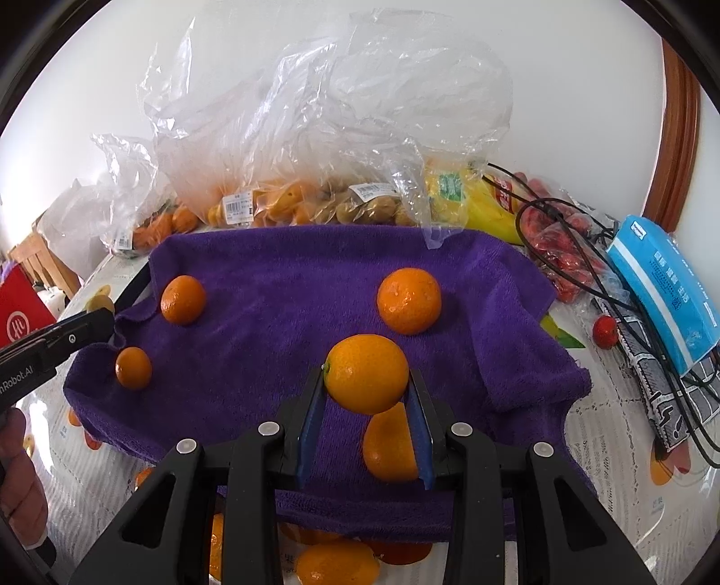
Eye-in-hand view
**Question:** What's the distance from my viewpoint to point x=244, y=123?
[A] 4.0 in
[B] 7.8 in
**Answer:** [B]

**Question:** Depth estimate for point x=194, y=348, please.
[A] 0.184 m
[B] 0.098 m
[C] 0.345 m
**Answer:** [A]

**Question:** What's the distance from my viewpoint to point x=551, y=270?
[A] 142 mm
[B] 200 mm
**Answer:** [B]

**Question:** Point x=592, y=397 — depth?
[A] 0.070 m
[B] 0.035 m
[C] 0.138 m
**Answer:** [C]

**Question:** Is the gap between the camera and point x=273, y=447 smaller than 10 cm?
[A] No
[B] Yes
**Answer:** [B]

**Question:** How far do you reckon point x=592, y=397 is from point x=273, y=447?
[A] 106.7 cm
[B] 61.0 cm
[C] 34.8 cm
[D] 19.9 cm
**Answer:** [D]

